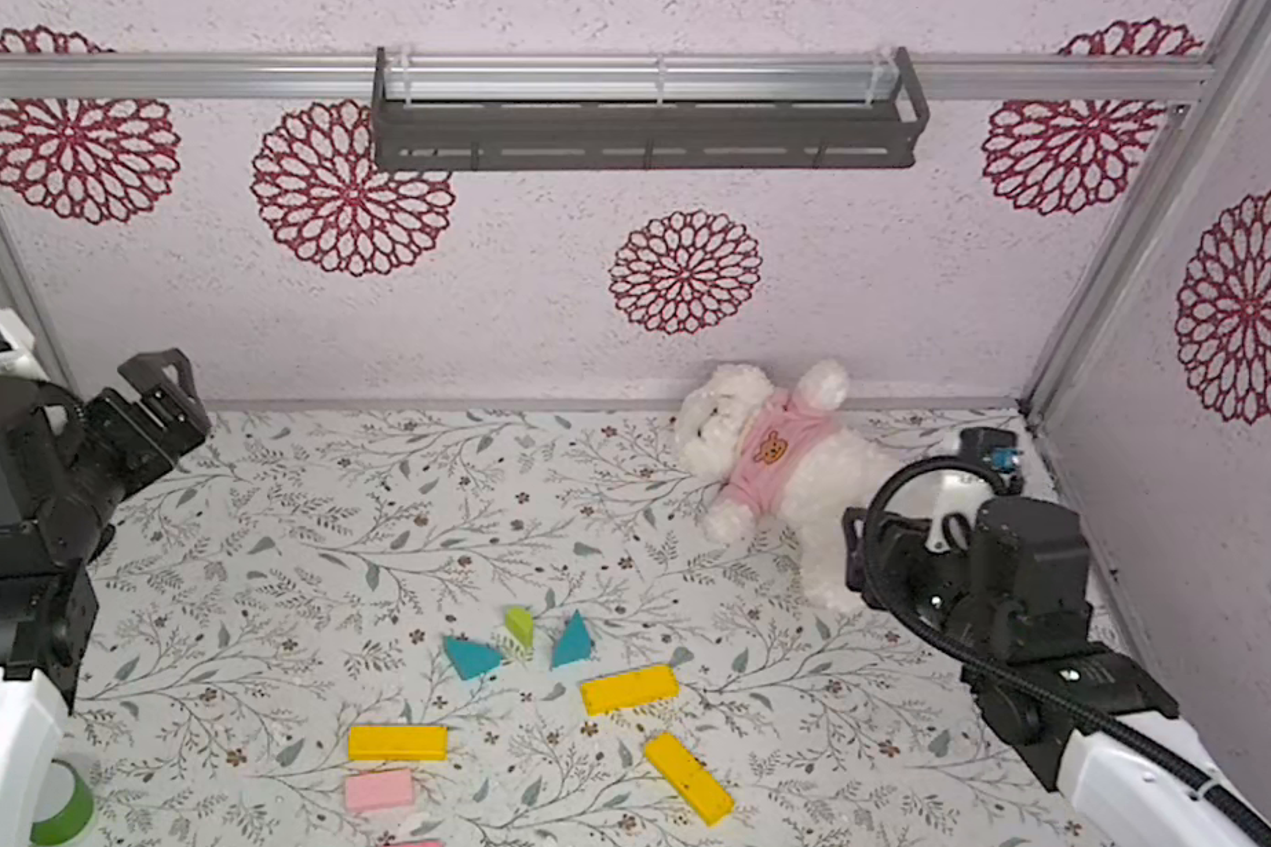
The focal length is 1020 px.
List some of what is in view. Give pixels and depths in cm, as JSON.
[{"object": "teal triangle block", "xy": [474, 660], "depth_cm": 102.2}, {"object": "yellow block", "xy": [371, 743], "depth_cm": 95.5}]
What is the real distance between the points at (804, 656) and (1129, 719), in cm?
46.5
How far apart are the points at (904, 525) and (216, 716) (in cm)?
64.0
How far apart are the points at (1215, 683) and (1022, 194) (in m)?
0.523
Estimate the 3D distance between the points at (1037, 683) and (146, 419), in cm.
55.9
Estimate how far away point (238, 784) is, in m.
0.937
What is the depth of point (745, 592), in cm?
107.1
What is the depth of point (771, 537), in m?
1.118
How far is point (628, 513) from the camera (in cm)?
113.7
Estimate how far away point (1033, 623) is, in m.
0.618
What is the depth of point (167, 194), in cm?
105.7
